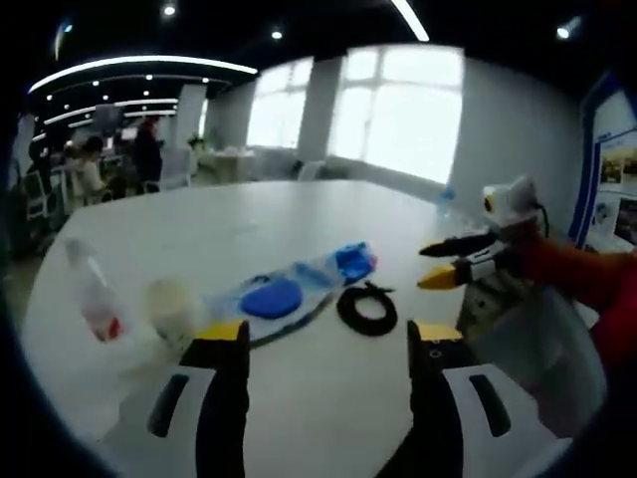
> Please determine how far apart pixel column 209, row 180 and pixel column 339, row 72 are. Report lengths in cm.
299.4 cm
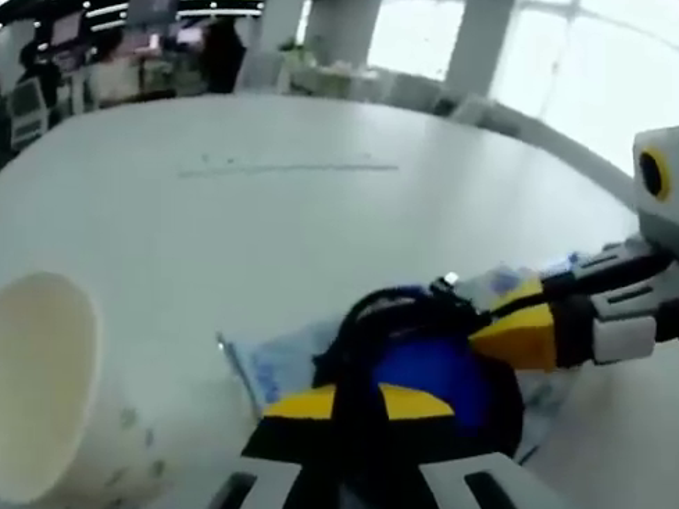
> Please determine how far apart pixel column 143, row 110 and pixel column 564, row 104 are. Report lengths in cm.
263.9 cm
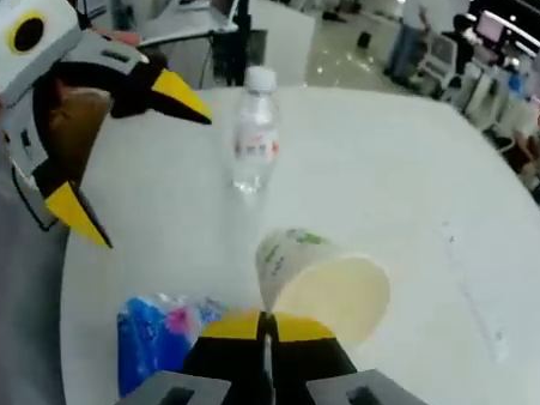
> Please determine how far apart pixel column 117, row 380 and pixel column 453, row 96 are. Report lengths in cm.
365.2 cm
